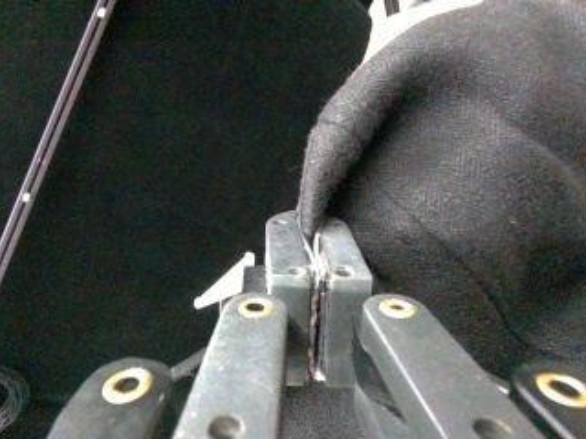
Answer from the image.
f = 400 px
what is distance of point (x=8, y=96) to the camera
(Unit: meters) Point (x=8, y=96) sits about 0.944 meters away.
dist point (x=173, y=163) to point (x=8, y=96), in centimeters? Looks like 44.7 centimeters.
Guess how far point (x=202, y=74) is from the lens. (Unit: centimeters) About 115.8 centimeters from the camera.
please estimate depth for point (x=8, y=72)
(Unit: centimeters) Around 93.2 centimeters.
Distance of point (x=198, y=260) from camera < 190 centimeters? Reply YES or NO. YES
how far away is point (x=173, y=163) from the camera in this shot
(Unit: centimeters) Somewhere near 119.2 centimeters.
